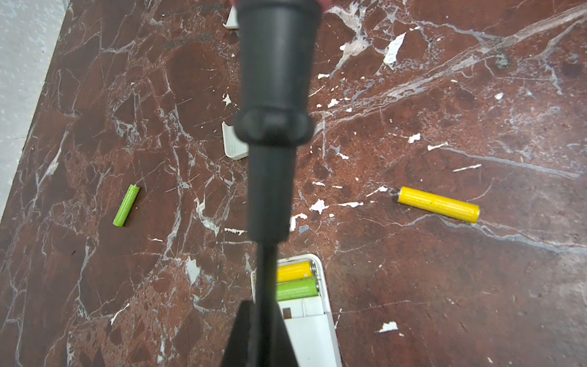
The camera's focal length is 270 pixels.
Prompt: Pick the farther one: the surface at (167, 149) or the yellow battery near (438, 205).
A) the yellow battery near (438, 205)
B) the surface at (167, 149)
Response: B

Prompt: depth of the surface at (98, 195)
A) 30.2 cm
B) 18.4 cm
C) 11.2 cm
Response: A

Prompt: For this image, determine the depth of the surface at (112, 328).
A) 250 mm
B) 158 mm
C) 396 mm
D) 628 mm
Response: A

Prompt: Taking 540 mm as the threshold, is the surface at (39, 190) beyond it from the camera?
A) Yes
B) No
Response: B

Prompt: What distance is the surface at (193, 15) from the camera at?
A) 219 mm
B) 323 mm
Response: B

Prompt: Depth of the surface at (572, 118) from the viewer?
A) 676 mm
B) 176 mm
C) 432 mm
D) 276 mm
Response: B

